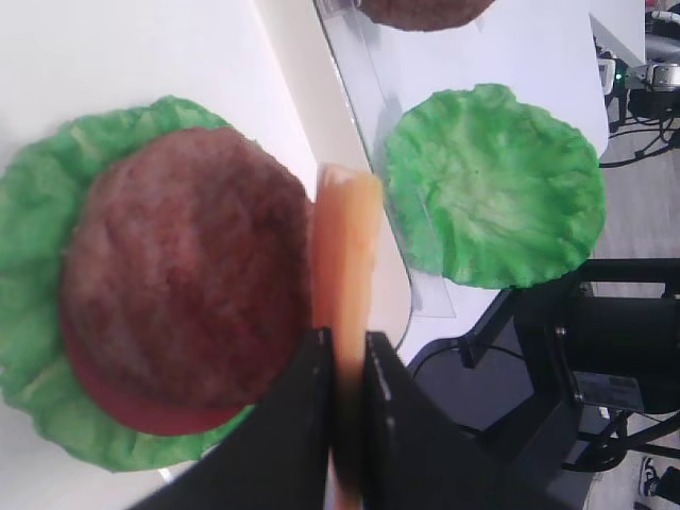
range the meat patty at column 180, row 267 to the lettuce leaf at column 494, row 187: 18.0 centimeters
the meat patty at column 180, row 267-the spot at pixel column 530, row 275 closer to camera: the meat patty at column 180, row 267
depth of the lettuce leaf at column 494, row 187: 27.0 centimeters
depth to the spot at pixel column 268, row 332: 16.8 centimeters
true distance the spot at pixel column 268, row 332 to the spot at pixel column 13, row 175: 8.3 centimeters
